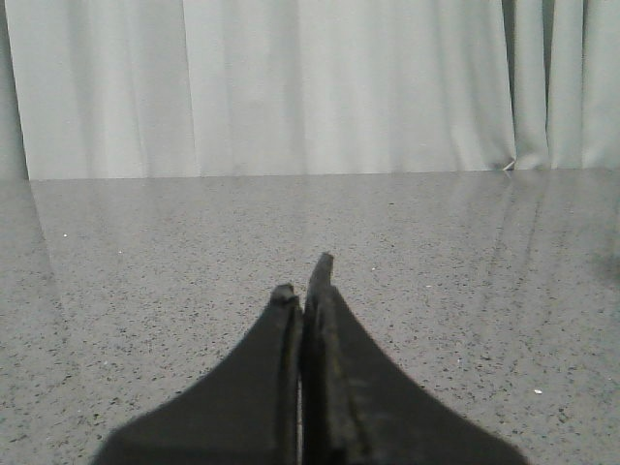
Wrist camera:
camera-to-spot at column 376, row 330 distance	0.323m
camera-to-spot at column 244, row 232 distance	0.529m
camera-to-spot at column 416, row 275 distance	0.406m
camera-to-spot at column 563, row 302 distance	0.354m
camera-to-spot at column 40, row 273 distance	0.435m
